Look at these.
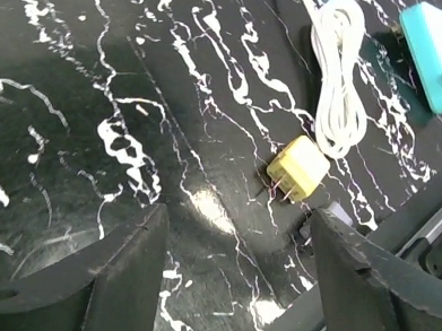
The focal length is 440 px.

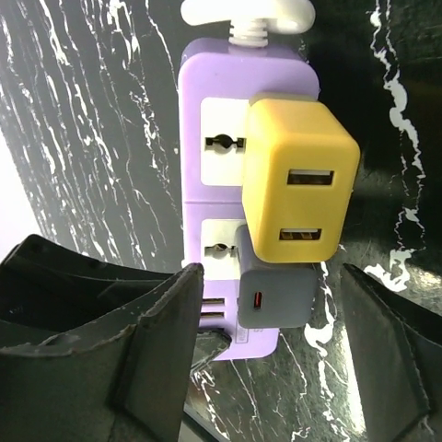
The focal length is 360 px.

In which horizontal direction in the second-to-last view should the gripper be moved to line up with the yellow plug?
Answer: right
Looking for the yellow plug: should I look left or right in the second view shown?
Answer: right
